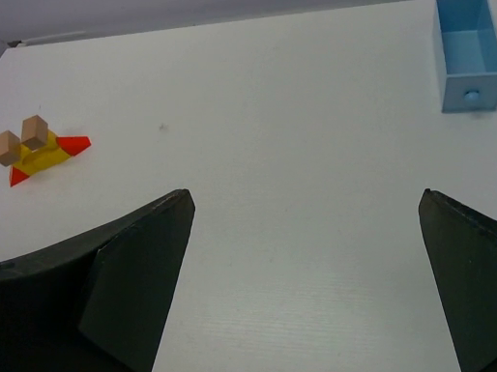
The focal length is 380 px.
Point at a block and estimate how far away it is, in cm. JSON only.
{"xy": [34, 136], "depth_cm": 57.8}
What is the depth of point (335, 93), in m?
0.60
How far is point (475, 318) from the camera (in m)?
0.10
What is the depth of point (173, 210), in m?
0.13
